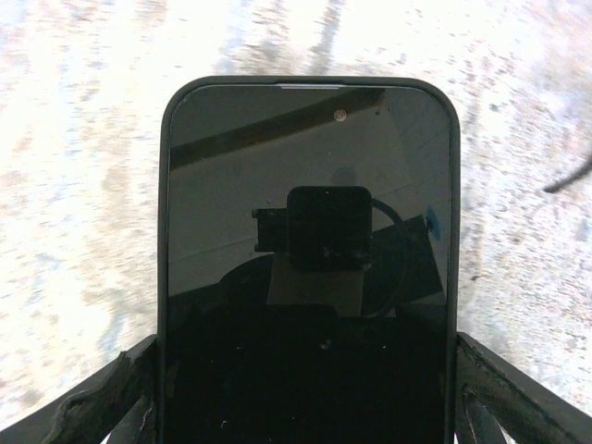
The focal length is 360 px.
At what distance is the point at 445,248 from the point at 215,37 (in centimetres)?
9.1

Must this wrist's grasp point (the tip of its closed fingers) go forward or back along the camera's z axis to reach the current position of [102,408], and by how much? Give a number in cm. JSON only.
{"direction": "back", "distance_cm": 2.9}

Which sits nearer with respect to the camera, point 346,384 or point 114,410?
point 114,410

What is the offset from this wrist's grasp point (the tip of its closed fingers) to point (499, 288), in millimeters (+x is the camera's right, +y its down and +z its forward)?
(55, -16, 8)

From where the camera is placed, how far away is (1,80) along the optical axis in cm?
11.4

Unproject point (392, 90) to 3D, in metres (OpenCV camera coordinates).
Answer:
(0.023, -0.033, 0.091)

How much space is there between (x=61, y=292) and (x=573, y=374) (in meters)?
0.153

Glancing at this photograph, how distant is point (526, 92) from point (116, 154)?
12.4cm

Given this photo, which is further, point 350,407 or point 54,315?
point 54,315

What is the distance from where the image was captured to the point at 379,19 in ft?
0.351

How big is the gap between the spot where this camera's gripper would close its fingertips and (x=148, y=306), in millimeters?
51

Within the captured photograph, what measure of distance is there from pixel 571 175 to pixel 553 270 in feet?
0.091

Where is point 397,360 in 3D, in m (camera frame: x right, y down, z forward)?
(0.024, 0.034, 0.090)

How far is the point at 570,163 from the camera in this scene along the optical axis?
10.2cm

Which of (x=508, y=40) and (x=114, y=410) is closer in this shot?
(x=114, y=410)

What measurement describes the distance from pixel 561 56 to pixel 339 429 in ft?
0.394

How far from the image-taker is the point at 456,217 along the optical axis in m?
0.091

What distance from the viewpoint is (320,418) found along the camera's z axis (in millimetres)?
91

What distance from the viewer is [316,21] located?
108 mm

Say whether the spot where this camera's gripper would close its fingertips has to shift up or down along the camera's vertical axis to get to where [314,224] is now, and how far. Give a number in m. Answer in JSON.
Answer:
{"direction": "up", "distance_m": 0.034}

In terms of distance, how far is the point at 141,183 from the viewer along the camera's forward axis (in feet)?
0.363

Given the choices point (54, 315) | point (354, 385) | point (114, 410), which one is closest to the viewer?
point (114, 410)

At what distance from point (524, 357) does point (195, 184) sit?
0.103 m

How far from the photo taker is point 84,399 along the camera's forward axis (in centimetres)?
6.2

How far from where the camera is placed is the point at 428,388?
0.090m

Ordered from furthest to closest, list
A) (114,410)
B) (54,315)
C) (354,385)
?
1. (54,315)
2. (354,385)
3. (114,410)

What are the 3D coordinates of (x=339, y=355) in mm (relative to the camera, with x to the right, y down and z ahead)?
(10, 33, 90)
